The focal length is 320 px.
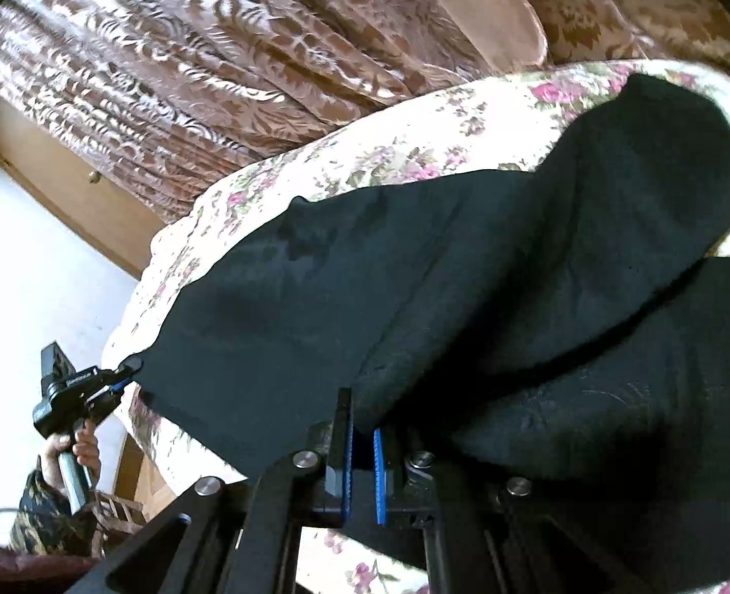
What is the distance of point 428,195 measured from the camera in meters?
0.215

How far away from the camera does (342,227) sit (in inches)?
9.77

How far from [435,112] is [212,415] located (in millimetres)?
434

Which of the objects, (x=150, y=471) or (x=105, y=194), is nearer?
(x=105, y=194)

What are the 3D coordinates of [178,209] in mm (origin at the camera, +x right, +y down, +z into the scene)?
(-606, -295, 872)

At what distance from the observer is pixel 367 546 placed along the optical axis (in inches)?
4.96

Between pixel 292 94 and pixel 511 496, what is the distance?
622 mm

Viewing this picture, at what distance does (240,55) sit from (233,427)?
57.3 cm

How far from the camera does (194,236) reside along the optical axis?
27.15 inches

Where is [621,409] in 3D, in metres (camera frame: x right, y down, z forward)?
(0.097, 0.041, 0.084)

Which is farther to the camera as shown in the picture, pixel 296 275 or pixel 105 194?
pixel 105 194

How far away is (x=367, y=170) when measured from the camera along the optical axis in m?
0.361

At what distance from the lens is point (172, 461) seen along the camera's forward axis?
0.906 feet

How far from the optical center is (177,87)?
0.443 meters

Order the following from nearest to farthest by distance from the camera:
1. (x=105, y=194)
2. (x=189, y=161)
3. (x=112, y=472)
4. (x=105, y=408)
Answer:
(x=105, y=408) < (x=189, y=161) < (x=105, y=194) < (x=112, y=472)

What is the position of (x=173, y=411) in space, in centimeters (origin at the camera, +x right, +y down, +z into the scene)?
(-21.1, 12.3, 28.3)

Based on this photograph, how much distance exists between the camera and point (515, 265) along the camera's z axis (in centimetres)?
14.3

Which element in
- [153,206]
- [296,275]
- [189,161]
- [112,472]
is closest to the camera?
[296,275]

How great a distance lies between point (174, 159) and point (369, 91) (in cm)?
53.3

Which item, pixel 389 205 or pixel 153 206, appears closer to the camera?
pixel 389 205

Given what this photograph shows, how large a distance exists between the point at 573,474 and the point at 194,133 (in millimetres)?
830

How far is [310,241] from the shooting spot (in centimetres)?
26.8

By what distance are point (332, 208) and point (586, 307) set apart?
213mm
